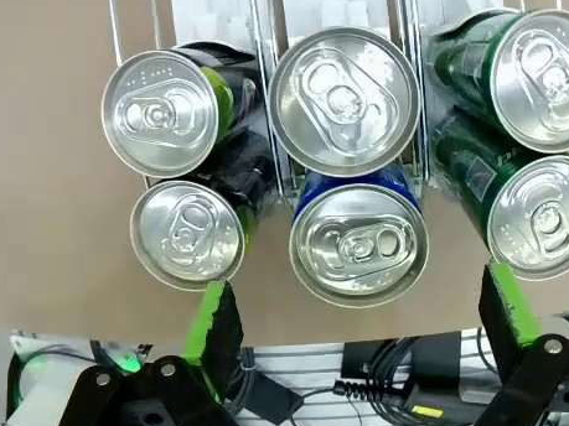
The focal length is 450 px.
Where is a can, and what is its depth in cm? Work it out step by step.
Location: (345, 99)
Edges: (268, 102), (419, 102)
Span in the image = 419 − 268 = 151 px
Real span ≈ 5.0 cm
Distance = focal length × real span ÷ span in the image = 450 × 5.0 ÷ 151 = 14.9 cm
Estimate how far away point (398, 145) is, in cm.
14.9
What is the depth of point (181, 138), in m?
0.17
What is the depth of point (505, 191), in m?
0.15
